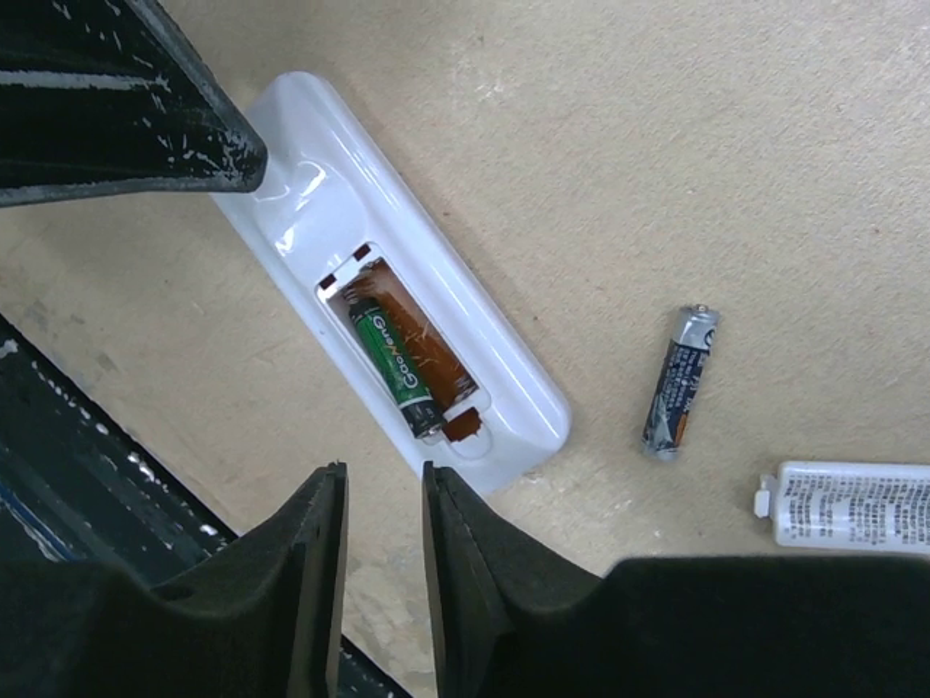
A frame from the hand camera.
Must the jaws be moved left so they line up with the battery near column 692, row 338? Nope.
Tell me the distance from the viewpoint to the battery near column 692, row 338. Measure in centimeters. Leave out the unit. 16.4
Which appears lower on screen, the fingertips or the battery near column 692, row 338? The fingertips.
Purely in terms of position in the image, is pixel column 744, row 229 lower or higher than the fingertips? Higher.
